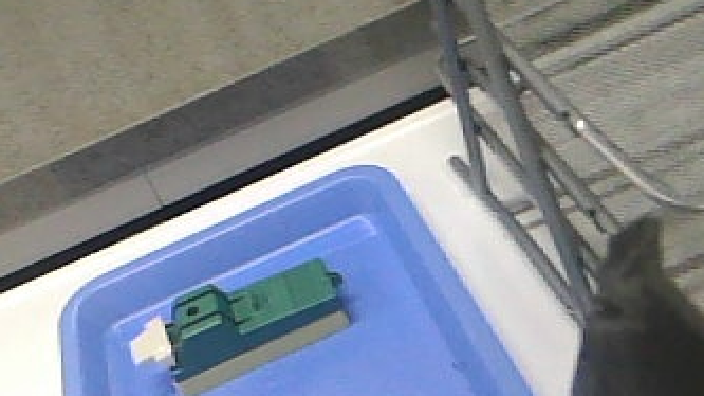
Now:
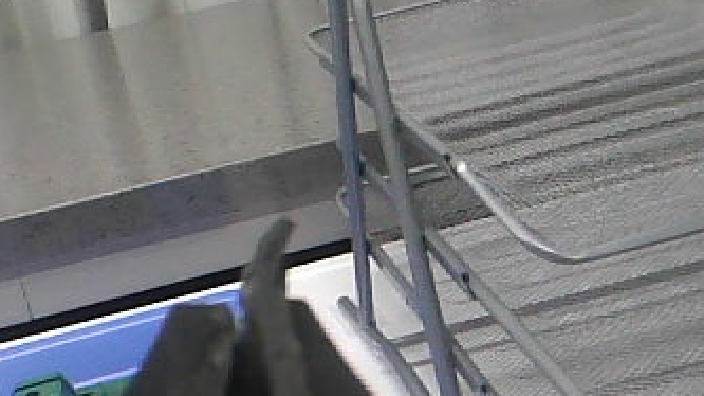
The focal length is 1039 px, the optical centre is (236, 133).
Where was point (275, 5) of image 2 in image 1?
out of view
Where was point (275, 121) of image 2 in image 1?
out of view
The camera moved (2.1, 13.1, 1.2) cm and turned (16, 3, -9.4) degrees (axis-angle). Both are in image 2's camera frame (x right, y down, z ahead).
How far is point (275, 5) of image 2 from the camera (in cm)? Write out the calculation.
In image 1: out of view, so can't triangulate
Depth by eye ≈ 119.0 cm
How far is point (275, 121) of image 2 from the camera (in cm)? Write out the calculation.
In image 1: out of view, so can't triangulate
Depth by eye ≈ 81.0 cm
